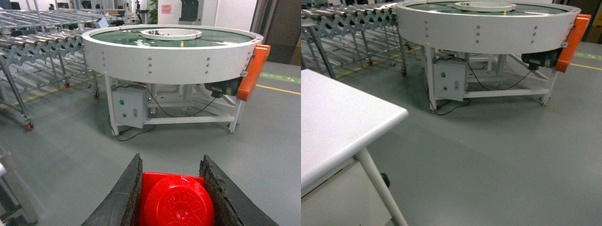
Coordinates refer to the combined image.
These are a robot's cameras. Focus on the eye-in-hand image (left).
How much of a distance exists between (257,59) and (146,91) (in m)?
0.895

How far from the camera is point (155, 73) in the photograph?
4.253 feet

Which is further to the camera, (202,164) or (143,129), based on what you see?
(143,129)

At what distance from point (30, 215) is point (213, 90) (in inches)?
62.37

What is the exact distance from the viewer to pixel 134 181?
7.4 cm

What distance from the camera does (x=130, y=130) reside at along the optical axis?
6.244 feet

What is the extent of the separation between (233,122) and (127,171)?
1892mm

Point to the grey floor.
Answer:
(71, 132)

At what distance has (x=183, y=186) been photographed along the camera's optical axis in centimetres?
7.2

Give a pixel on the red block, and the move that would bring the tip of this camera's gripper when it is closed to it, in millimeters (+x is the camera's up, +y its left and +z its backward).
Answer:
[176,202], offset (-9, 0, 31)

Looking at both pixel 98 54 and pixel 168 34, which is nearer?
pixel 98 54

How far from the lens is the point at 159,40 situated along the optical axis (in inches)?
68.74

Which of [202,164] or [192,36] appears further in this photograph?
[192,36]

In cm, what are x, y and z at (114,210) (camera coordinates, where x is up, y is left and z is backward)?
(-3.1, 1.3, -6.2)

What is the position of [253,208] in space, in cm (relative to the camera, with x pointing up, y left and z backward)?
(-3.1, -3.4, -6.5)

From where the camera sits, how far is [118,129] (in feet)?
6.125

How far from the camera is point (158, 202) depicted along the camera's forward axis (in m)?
0.071

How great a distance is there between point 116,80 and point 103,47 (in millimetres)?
307

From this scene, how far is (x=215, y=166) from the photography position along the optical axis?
0.275ft
